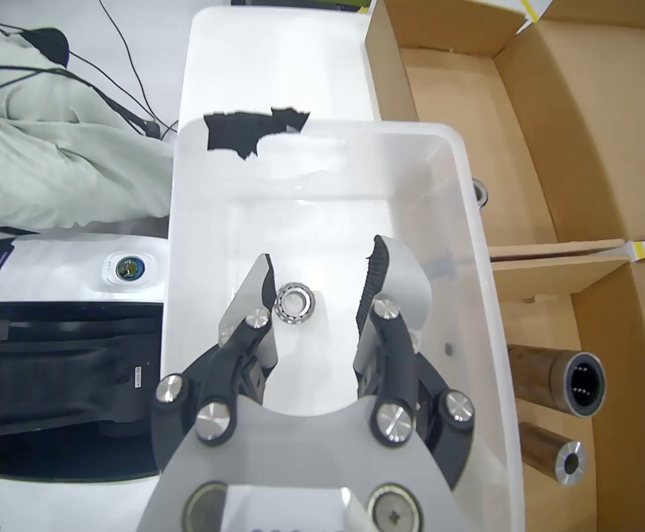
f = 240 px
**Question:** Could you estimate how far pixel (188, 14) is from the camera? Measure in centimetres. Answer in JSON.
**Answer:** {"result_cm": 105.6}

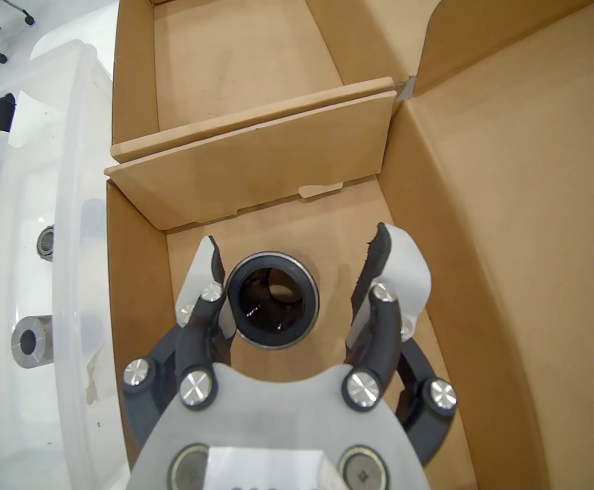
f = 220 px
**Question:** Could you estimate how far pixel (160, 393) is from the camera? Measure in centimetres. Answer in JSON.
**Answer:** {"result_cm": 6.6}

